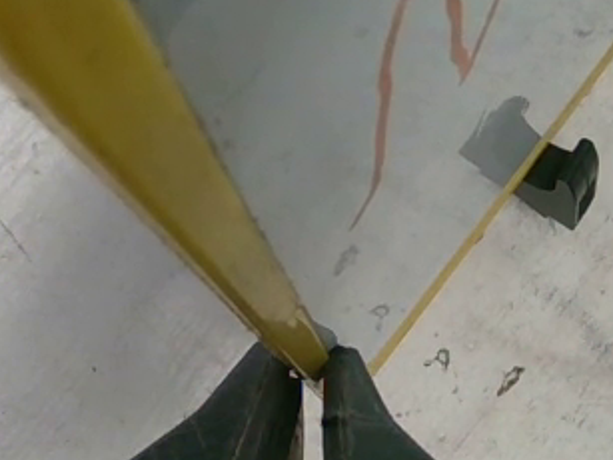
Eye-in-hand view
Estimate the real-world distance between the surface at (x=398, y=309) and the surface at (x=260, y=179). around 5.3 cm
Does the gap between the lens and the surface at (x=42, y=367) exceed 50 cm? no
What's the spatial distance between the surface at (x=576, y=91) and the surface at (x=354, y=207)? around 7.7 cm
